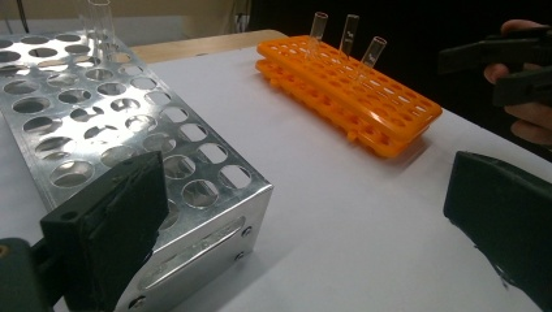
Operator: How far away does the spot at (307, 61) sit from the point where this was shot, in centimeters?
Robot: Roughly 38 cm
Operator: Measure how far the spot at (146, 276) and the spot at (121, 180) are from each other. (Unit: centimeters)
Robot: Roughly 9 cm
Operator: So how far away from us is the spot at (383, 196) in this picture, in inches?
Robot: Roughly 11 in
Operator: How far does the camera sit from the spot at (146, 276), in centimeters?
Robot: Roughly 13 cm
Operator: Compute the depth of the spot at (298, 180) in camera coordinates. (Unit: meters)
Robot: Roughly 0.28 m
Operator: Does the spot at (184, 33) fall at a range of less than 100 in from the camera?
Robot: Yes
